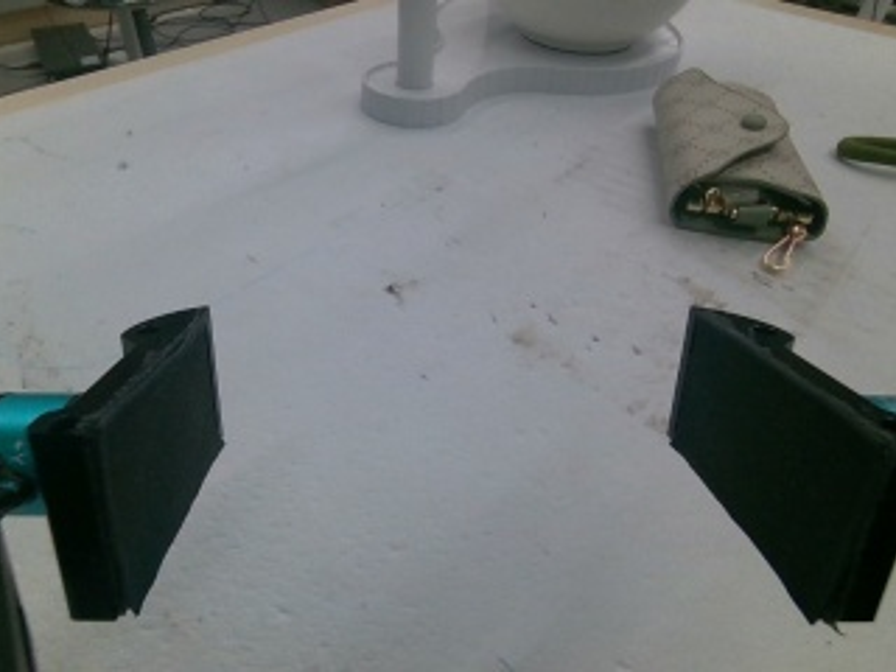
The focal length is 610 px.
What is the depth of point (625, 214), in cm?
27.3
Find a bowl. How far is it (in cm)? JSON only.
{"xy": [586, 29], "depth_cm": 35.2}
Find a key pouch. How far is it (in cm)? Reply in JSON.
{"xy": [740, 189], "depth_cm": 25.1}
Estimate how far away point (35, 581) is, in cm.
14.3
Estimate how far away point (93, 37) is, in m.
2.009
